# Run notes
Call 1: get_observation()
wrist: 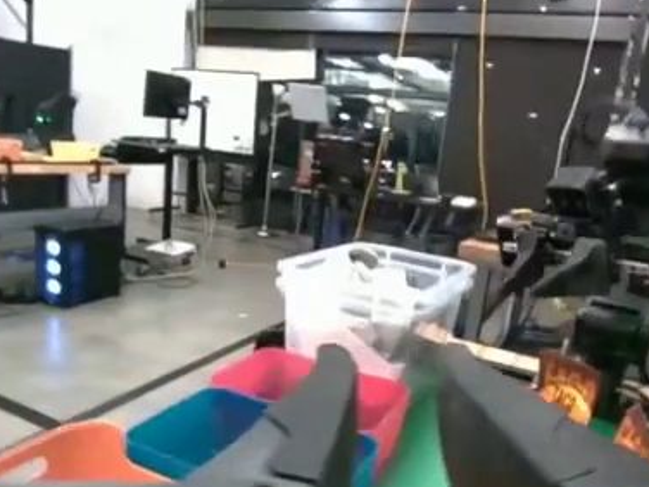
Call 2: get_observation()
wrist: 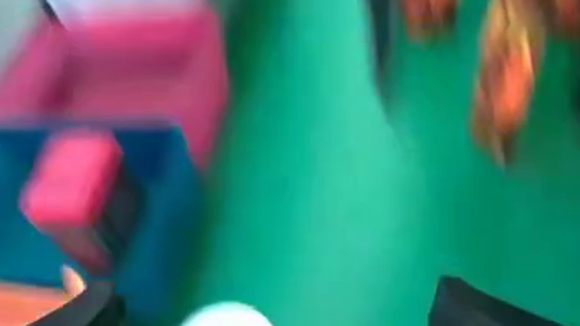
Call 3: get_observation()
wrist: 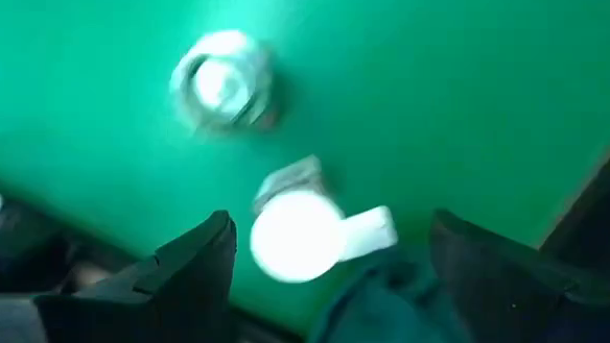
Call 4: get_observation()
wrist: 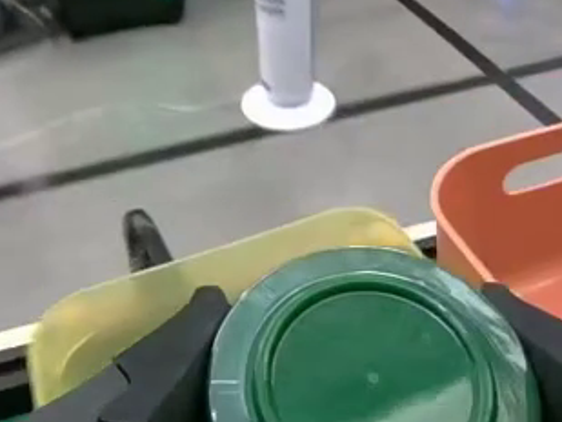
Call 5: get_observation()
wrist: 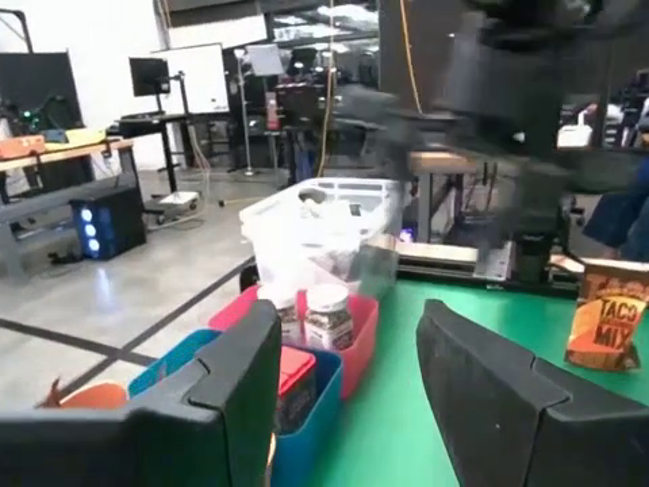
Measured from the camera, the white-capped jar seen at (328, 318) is 0.5m away.
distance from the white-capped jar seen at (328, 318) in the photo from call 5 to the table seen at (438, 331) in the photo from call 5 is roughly 0.4m
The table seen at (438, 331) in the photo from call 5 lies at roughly 0.1m from the camera.
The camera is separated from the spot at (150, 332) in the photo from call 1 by 3.1m.
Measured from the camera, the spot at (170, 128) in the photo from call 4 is 1.9m away.
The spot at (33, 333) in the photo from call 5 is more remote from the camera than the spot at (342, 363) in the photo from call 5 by 1.8m.
